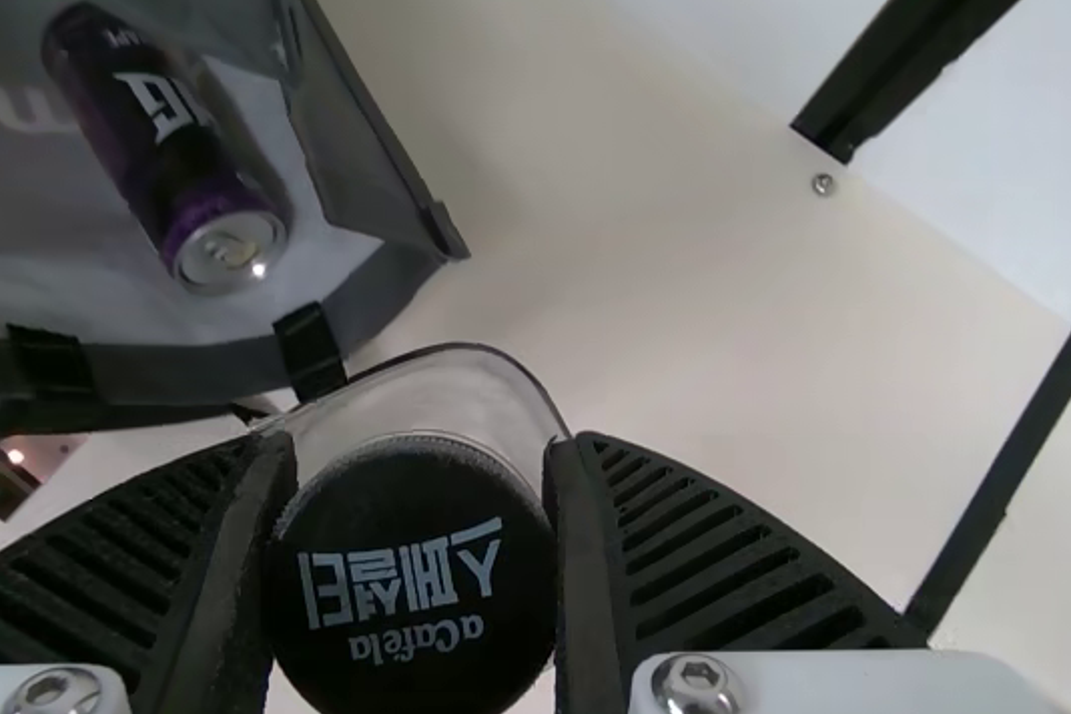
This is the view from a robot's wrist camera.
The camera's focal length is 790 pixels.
1. Looking at the can near (x=211, y=223), how wide is it?
about 5.3 cm
2. What's the distance to the can near (x=211, y=223) from the camera position?
about 33.3 cm
3. How far does the black cap near (x=408, y=568) lie from the point of view of this shot?
about 9.8 cm
